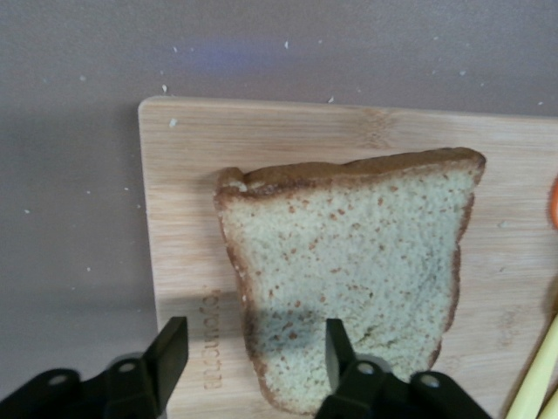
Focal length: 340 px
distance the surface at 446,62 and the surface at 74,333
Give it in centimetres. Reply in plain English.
Between the surface at 446,62 and the surface at 74,333, the distance is 23 cm.
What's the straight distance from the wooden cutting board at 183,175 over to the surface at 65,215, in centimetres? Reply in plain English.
A string stretched from the wooden cutting board at 183,175 to the surface at 65,215 would measure 6 cm.
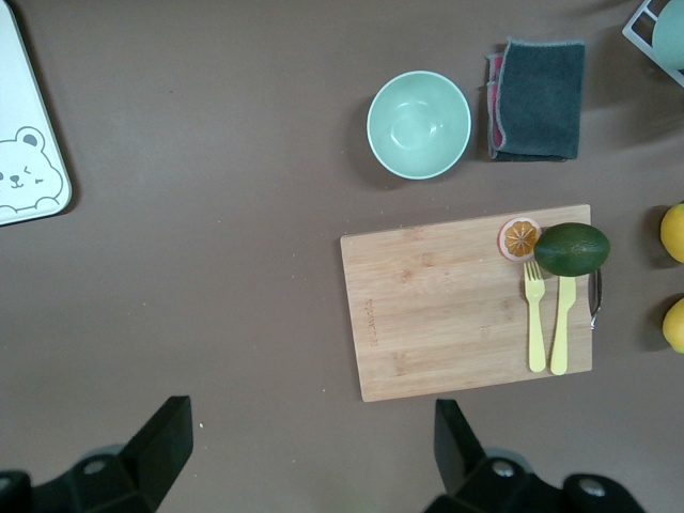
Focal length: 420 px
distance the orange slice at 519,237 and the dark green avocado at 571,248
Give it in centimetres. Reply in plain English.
Between the orange slice at 519,237 and the dark green avocado at 571,248, the distance is 7 cm.
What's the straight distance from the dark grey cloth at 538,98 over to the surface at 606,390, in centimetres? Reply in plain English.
A string stretched from the dark grey cloth at 538,98 to the surface at 606,390 would measure 43 cm.
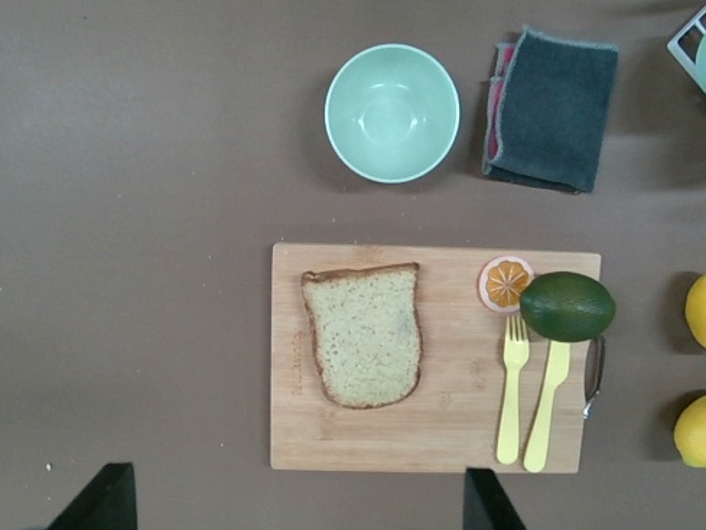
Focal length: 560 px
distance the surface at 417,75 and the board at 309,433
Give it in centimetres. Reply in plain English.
Between the surface at 417,75 and the board at 309,433, the distance is 37 cm.
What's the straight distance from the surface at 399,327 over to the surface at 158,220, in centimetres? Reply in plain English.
A string stretched from the surface at 399,327 to the surface at 158,220 would measure 26 cm.
